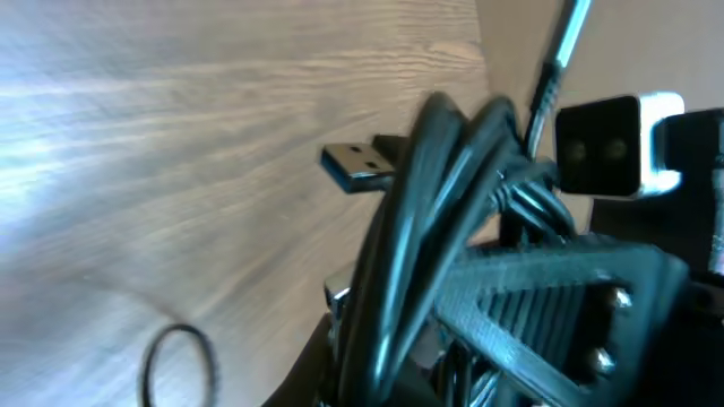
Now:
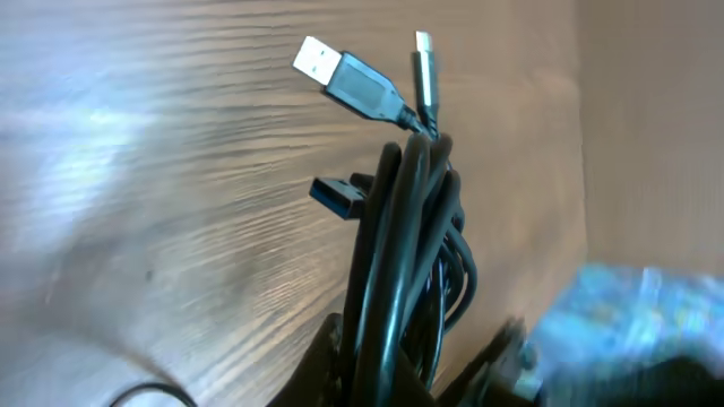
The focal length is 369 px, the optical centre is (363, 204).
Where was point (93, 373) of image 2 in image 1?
out of view
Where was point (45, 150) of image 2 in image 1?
out of view
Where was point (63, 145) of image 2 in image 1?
out of view
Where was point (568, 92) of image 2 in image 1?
[472, 63]
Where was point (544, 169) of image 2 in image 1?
hidden
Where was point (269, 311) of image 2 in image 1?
[94, 352]
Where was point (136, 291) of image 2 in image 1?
out of view
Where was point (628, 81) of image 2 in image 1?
[528, 49]
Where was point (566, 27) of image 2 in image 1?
out of view
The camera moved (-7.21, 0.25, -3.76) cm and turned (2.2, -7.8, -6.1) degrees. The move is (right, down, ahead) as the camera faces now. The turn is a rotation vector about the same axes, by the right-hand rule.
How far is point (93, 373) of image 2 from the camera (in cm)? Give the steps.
Match in image 1: out of view, so can't triangulate
Estimated depth ≈ 20.4 cm
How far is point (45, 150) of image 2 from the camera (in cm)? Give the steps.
Match in image 1: out of view, so can't triangulate
Estimated depth ≈ 18.8 cm
